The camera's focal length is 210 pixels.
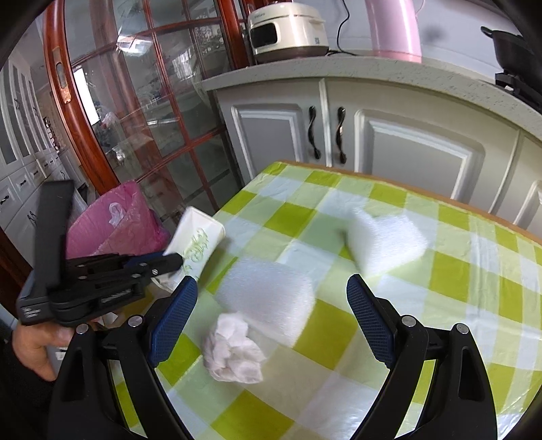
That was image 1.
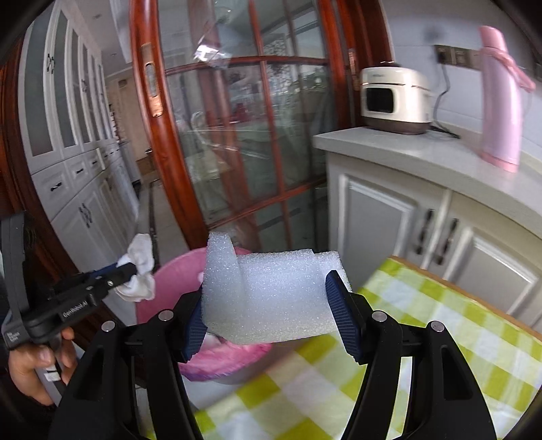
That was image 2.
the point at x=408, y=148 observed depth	0.383 metres
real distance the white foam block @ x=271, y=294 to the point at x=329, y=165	0.559 metres
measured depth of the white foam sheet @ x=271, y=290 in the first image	0.149 metres
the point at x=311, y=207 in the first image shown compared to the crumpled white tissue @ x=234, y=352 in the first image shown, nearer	the crumpled white tissue @ x=234, y=352 in the first image shown
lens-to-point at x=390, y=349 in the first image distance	0.061 metres
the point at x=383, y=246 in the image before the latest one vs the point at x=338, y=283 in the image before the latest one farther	the point at x=338, y=283 in the image before the latest one
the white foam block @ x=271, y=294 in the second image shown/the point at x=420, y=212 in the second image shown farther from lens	the point at x=420, y=212 in the second image shown
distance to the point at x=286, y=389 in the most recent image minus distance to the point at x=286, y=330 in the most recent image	0.113 metres
